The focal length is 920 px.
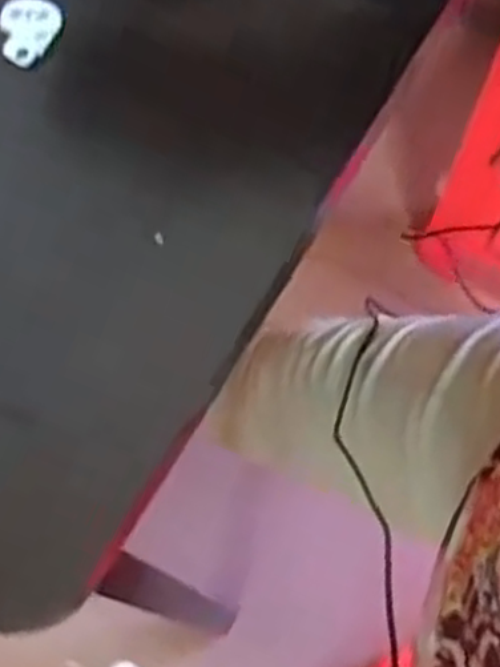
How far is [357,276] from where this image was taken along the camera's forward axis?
42.24 inches

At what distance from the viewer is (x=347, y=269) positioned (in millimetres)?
1072

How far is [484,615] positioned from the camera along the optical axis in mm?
346

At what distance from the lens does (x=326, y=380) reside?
69.6cm

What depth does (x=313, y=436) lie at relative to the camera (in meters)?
0.704

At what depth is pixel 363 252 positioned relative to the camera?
1.088 meters

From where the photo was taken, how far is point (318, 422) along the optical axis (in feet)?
2.295

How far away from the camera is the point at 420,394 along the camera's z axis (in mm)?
664

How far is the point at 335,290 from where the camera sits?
41.93 inches
